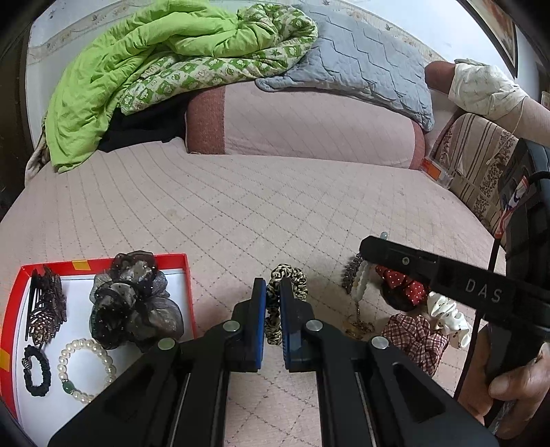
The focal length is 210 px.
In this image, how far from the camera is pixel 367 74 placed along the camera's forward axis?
0.439 metres

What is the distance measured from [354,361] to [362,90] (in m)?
0.648

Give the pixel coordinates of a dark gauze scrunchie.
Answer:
(133, 302)

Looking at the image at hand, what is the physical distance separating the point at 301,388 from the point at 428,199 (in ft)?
1.746

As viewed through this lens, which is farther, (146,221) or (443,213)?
(443,213)

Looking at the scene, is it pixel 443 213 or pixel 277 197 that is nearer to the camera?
pixel 277 197

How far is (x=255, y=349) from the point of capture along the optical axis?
0.071 metres

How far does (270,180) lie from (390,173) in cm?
37.7

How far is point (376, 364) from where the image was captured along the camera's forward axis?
0.178 ft

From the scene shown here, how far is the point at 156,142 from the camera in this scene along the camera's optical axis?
447 mm

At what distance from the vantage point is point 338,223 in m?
0.316

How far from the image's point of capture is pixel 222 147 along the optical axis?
47.5cm

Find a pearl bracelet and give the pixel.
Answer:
(87, 370)

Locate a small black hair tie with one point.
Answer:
(36,371)

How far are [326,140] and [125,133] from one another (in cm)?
53.1

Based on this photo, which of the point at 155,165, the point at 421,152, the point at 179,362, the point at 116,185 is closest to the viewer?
the point at 179,362

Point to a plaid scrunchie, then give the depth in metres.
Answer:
[416,336], 0.156 metres

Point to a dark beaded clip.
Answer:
(44,306)

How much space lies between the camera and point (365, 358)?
0.062 m

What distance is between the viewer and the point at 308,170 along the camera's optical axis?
1.445ft

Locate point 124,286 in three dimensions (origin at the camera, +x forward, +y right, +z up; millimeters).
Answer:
(127, -112, -43)

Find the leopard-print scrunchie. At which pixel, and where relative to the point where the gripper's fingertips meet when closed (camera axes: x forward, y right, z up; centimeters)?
[300,280], offset (1.6, 2.0, -0.1)

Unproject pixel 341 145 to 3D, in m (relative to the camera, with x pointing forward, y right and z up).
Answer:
(0.526, 0.186, 0.233)
